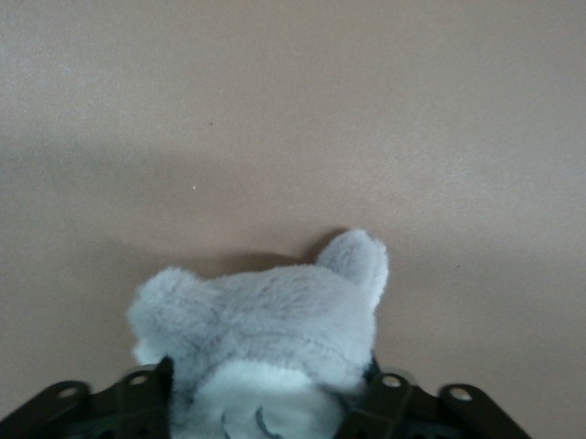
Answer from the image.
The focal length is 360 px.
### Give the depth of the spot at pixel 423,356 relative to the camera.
17.5 cm or so.

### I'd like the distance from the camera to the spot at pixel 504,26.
Its depth is about 15.9 cm.

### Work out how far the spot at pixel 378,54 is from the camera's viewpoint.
Around 15.4 cm.

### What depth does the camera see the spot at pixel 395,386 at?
Around 10.9 cm.

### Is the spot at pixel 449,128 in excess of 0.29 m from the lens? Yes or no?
no

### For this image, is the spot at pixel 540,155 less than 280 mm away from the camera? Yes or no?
yes

